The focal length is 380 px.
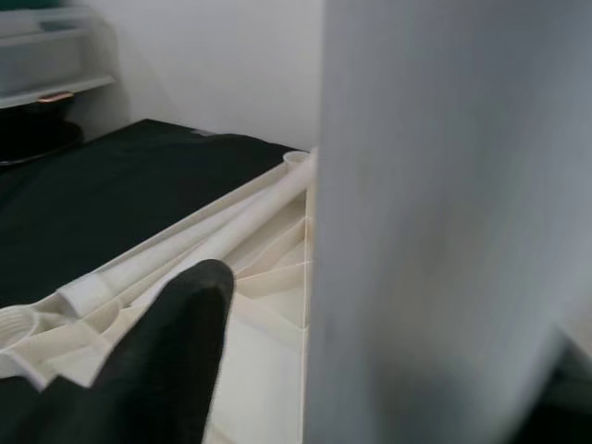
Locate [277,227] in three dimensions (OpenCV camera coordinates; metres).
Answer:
(-0.022, 0.002, 0.467)

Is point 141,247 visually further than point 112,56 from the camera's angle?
No

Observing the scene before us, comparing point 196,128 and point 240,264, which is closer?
point 240,264

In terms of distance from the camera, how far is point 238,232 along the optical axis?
43.9 centimetres

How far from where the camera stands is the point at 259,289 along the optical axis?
0.376 metres

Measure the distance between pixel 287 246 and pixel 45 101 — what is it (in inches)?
23.38

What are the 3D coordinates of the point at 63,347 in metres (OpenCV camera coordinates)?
(-0.192, 0.101, 0.317)

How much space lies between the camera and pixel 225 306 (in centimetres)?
9.3

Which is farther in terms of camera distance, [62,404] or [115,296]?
[115,296]

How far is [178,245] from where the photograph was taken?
0.412m

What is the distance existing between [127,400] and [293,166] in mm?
468

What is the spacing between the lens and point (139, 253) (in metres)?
0.395

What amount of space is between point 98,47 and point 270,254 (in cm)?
70.1

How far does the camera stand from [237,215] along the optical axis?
0.450m

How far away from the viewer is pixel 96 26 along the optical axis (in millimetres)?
802

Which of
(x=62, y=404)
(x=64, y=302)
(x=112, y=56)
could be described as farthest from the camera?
(x=112, y=56)

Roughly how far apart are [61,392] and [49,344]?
12.22 inches

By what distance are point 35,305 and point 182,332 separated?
332 millimetres

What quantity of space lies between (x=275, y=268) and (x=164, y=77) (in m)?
0.617

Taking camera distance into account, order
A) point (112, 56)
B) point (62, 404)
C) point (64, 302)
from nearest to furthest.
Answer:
point (62, 404), point (64, 302), point (112, 56)

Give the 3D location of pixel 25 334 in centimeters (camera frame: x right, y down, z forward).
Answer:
(-23.0, 9.3, 32.7)

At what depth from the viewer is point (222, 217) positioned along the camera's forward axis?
44.5 centimetres

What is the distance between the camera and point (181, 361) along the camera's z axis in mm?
72
